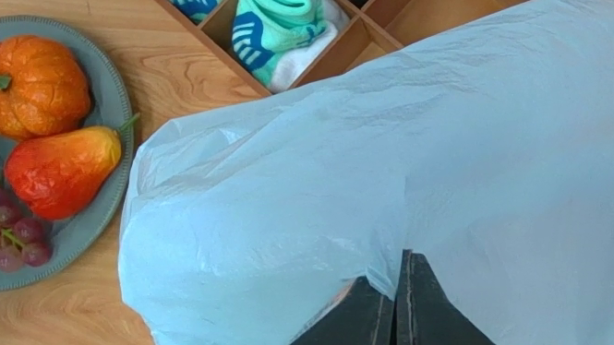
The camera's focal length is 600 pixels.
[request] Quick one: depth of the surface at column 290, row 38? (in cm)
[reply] About 41.7 cm
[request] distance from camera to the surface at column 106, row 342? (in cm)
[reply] About 47.6 cm
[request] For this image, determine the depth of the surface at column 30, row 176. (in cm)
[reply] About 44.3 cm
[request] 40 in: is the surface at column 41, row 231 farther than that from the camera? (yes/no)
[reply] No
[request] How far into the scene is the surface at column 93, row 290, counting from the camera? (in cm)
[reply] About 48.6 cm
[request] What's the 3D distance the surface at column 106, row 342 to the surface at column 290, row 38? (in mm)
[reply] About 270 mm
